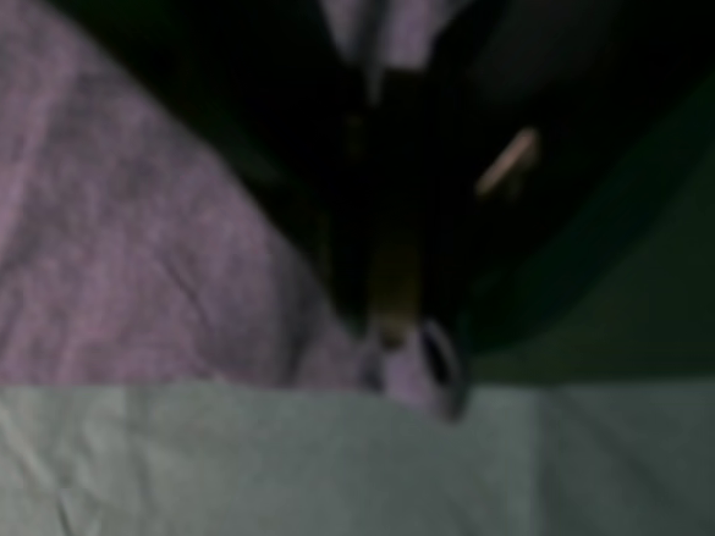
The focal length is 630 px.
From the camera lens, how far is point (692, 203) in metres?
0.12

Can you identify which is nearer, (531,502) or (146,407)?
(531,502)

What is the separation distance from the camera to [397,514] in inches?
6.43

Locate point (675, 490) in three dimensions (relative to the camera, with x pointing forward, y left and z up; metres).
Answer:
(0.128, -0.064, -0.045)

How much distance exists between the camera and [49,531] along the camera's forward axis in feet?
0.79

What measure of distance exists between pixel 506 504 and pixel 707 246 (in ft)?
0.24

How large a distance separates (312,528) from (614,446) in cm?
8.6

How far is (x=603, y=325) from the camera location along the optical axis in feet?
0.43

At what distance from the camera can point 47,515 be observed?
242 millimetres

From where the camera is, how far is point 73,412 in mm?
228

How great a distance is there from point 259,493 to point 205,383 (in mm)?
34

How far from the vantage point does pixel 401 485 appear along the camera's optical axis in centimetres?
16.2

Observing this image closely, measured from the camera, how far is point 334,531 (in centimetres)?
17.4

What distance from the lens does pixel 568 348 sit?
0.14 metres

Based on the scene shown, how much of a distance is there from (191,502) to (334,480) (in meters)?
0.05

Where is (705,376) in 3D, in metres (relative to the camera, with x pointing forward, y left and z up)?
(0.122, -0.068, -0.022)

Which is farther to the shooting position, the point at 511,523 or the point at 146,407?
the point at 146,407

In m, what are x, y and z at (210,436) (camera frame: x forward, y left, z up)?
(0.195, 0.043, -0.049)

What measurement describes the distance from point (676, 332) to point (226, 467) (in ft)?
0.43

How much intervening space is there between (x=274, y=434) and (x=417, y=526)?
0.05 m
